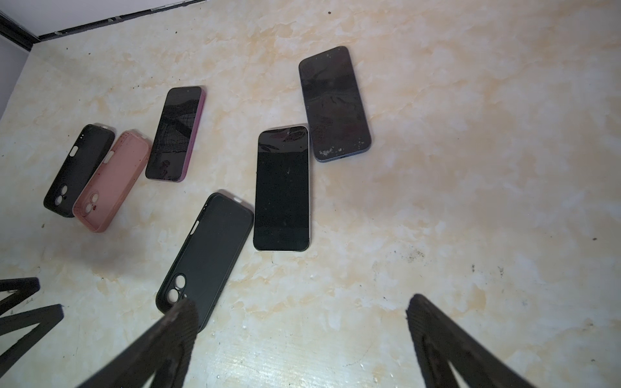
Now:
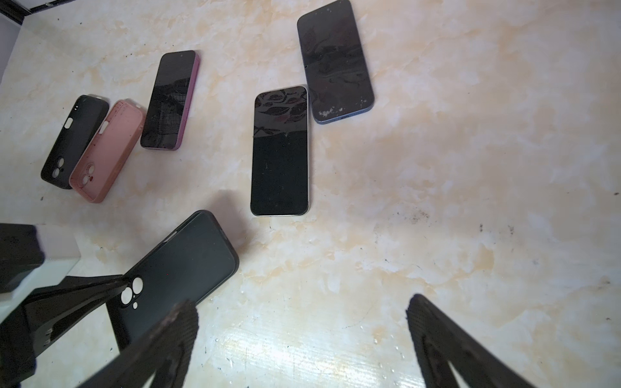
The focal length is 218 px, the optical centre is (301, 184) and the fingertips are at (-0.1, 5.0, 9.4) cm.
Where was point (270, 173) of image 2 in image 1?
[272, 208]
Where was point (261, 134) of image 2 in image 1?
[264, 168]
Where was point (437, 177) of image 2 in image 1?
[431, 217]
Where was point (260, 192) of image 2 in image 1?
[262, 227]
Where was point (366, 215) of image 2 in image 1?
[365, 252]
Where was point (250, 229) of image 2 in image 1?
[252, 263]
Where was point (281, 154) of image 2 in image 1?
[284, 189]
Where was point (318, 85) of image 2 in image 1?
[319, 125]
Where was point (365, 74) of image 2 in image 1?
[363, 116]
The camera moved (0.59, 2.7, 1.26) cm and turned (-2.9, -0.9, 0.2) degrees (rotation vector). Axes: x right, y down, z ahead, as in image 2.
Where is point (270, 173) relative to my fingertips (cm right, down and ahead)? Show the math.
Same point in image 1: (272, 208)
Lens distortion: small, but non-square pixels can throw off triangulation
Estimated depth: about 25.6 cm
Right of the camera = (x - centre x) * depth / focal length = (270 - 301) * 25.6 / 218 = -3.6 cm
Down from the camera = (y - centre y) * depth / focal length = (173 - 184) * 25.6 / 218 = -1.3 cm
Offset = (right, down, depth) - fingertips = (-3.6, -1.3, 25.6) - (-0.1, 5.0, 9.4) = (-3.5, -6.3, 16.2) cm
Would the fingertips close on that exact spot? no
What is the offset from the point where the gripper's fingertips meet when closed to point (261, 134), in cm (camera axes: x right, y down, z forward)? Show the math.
Same point in image 1: (264, 168)
Lens distortion: small, but non-square pixels can throw off triangulation
Estimated depth: about 27.0 cm
Right of the camera: about -4.8 cm
Down from the camera: about -5.8 cm
Offset = (right, down, depth) - fingertips = (-4.8, -5.8, 27.0) - (-0.1, 5.0, 9.4) = (-4.7, -10.8, 17.6) cm
Would the fingertips close on that exact spot? no
